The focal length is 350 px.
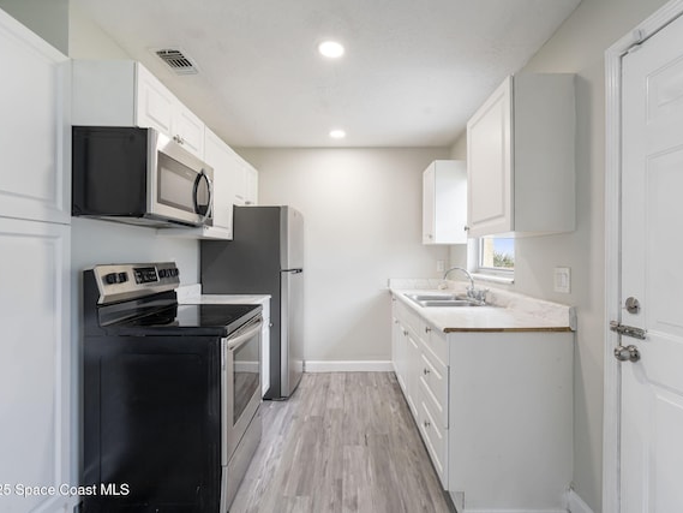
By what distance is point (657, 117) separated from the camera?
1216mm

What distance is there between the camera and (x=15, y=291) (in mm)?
1282

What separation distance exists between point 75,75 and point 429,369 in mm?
2265

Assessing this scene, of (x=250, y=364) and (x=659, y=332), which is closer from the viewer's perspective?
(x=659, y=332)

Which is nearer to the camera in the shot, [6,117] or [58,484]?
[6,117]

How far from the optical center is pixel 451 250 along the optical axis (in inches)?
148

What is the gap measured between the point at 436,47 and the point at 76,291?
2.24 m

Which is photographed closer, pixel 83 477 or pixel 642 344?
pixel 642 344

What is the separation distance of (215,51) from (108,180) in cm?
104

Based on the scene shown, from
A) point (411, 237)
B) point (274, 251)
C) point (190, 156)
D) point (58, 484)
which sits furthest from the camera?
point (411, 237)

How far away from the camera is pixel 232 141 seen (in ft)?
12.0

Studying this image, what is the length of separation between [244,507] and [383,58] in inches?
102

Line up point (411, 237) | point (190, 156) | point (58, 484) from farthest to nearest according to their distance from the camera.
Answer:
point (411, 237)
point (190, 156)
point (58, 484)

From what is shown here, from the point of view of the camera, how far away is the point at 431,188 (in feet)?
10.8

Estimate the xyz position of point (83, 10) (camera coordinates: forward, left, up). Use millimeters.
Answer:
(1764, 1275, 1217)

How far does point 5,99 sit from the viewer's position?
1.25 m

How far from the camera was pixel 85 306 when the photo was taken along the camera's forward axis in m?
1.61

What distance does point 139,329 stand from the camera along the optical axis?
1.63 meters

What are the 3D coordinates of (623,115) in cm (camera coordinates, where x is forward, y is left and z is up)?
(137, -113, 56)

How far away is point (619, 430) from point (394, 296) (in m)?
2.20

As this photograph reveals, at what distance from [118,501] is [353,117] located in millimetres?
2913

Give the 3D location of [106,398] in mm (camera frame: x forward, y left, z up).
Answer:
(1605, 1059, -638)

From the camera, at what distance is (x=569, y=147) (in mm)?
1694
